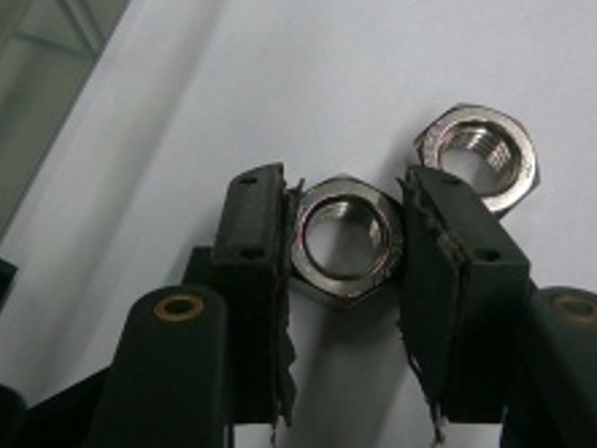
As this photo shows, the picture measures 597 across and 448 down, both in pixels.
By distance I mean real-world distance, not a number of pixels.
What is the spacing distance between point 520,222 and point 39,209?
92 millimetres

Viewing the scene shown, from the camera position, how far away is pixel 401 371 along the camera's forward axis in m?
0.105

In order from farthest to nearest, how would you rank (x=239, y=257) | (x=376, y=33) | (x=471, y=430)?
1. (x=376, y=33)
2. (x=471, y=430)
3. (x=239, y=257)

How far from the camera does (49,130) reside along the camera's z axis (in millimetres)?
113

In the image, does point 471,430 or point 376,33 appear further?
point 376,33

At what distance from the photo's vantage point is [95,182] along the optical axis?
4.49 inches

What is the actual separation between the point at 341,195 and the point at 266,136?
2.8 cm

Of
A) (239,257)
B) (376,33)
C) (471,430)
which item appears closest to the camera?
(239,257)

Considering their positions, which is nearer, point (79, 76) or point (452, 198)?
point (452, 198)

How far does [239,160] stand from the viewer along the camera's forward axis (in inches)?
4.56

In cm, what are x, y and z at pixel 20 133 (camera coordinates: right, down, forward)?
(-5.0, -1.6, 10.3)

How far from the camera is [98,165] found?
0.115m

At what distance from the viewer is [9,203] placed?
10.8cm

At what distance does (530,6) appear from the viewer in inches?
4.95

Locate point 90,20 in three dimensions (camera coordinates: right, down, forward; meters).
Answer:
(-0.041, -0.040, 0.112)

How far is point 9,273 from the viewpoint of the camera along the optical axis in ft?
0.338

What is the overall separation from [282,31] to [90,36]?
39 mm

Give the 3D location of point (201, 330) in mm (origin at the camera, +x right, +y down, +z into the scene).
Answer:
(-10, 11, 63)

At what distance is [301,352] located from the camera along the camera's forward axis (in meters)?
0.106

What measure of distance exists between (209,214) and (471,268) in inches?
2.37

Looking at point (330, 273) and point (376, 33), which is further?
point (376, 33)

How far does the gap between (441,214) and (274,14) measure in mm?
69
